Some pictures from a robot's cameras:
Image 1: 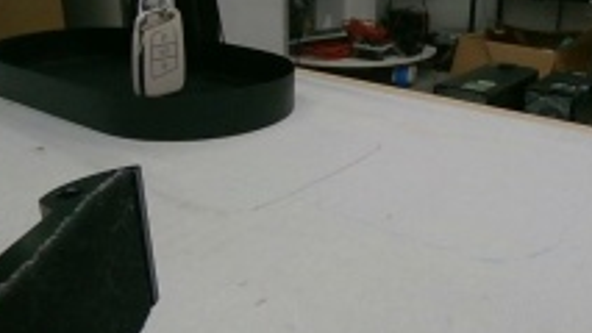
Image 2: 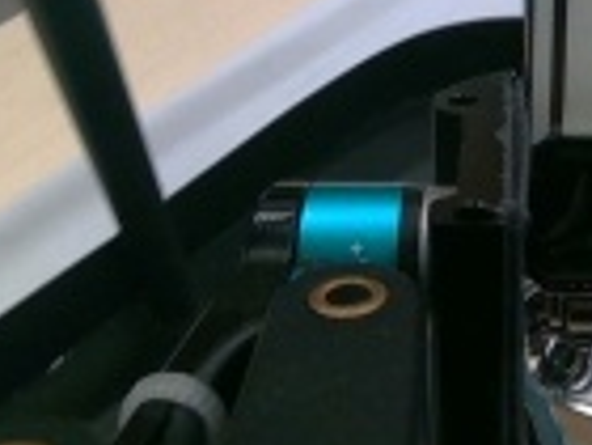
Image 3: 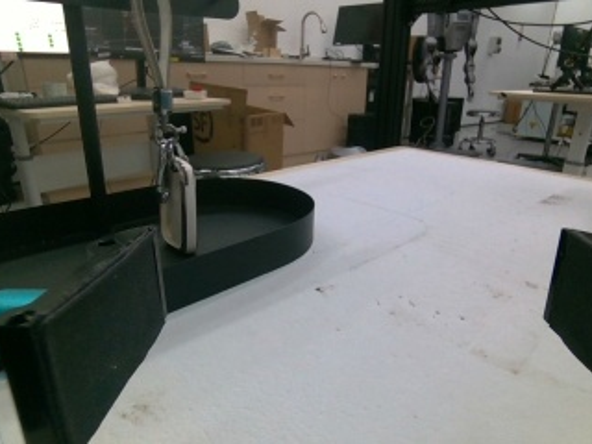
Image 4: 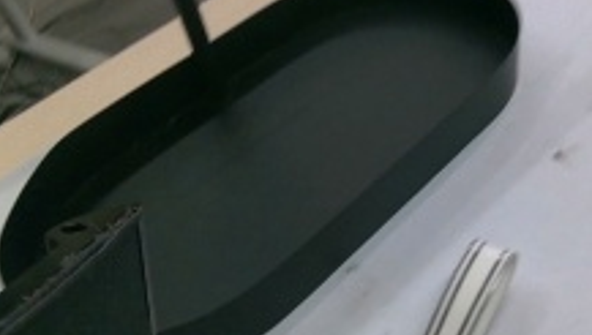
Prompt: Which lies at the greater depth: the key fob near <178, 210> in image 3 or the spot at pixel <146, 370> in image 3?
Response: the key fob near <178, 210> in image 3

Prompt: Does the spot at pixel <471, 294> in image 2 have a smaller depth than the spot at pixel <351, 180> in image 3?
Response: yep

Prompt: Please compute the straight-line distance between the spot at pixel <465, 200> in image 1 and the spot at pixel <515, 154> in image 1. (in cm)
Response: 8.0 centimeters

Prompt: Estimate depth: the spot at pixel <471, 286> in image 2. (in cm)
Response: 7.5 centimeters

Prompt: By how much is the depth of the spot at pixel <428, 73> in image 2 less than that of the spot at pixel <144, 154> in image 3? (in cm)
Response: 171.8 centimeters

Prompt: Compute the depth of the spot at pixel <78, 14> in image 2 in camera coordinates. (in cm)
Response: 16.1 centimeters

